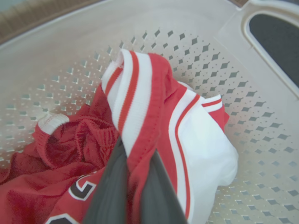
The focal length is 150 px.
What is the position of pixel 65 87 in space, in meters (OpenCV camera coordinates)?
(-0.079, -0.023, 0.134)

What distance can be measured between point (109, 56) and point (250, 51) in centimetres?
12.1

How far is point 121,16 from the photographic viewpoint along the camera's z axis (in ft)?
0.373

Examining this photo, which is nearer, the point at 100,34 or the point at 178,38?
the point at 100,34

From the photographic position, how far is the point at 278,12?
0.106m

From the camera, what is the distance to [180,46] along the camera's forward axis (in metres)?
0.156

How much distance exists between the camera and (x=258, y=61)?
0.420 feet

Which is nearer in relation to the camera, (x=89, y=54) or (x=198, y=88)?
(x=89, y=54)

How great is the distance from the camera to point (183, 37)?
0.148 m

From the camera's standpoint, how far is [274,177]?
0.464 ft

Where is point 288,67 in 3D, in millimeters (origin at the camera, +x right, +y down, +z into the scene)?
(103, -33, 118)

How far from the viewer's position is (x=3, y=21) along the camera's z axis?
65mm

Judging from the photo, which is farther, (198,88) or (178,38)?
(198,88)

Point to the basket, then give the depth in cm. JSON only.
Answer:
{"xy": [26, 61], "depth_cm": 9.0}

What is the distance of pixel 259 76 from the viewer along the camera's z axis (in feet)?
0.437

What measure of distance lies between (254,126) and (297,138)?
0.110 feet

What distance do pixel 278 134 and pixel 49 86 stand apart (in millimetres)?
206

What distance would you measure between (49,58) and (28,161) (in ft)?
0.400
